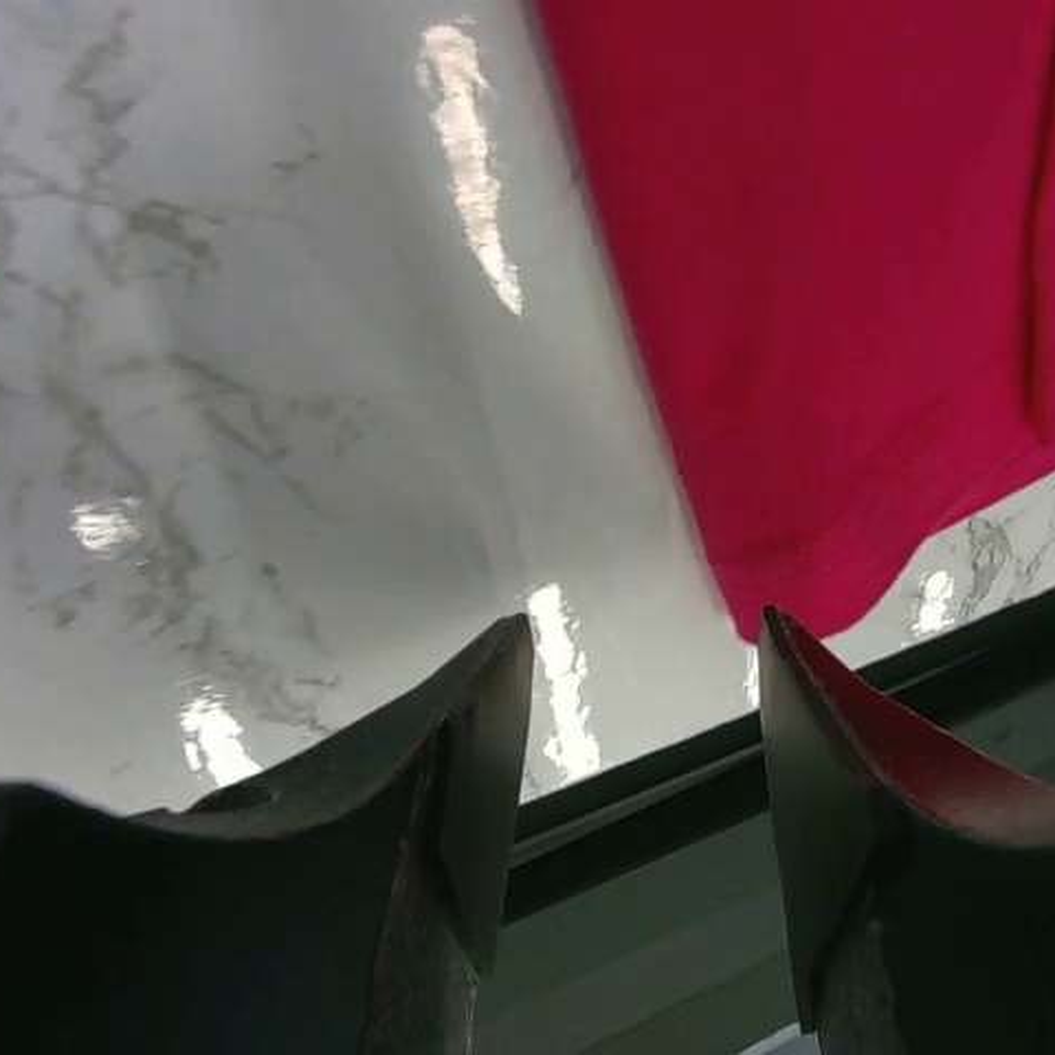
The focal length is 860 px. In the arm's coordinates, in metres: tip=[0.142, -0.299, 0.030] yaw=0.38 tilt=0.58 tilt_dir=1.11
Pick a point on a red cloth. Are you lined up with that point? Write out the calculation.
Red cloth: at (933, 240)
Spot straight below the gripper: (595, 584)
Offset right in the image ≈ 0.065 m
Offset up in the image ≈ 0.059 m
Image right, in the arm's axes = (cos(yaw), sin(yaw)) = (cos(0.38), sin(0.38)) = (0.929, 0.371)
Image up, in the arm's axes = (-sin(yaw), cos(yaw)) = (-0.371, 0.929)
Move = offset right · image right + offset up · image up = 0.065 · (0.929, 0.371) + 0.059 · (-0.371, 0.929) = (0.038, 0.079) m
Goal = tip + move = (0.142, -0.299) + (0.038, 0.079) = (0.180, -0.220) m
Length of the move = √(0.038² + 0.079²) = 0.088 m
Lined up (within 0.02 m)? 0.088 ≥ 0.02, so no
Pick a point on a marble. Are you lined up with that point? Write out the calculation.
Marble: at (293, 407)
Spot straight below the gripper: (595, 584)
Offset right in the image ≈ -0.047 m
Offset up in the image ≈ 0.044 m
Image right, in the arm's axes = (cos(yaw), sin(yaw)) = (cos(0.38), sin(0.38)) = (0.929, 0.371)
Image up, in the arm's axes = (-sin(yaw), cos(yaw)) = (-0.371, 0.929)
Move = offset right · image right + offset up · image up = -0.047 · (0.929, 0.371) + 0.044 · (-0.371, 0.929) = (-0.060, 0.023) m
Goal = tip + move = (0.142, -0.299) + (-0.060, 0.023) = (0.082, -0.276) m
Length of the move = √((-0.060)² + 0.023²) = 0.064 m
Lined up (within 0.02 m)? 0.064 ≥ 0.02, so no
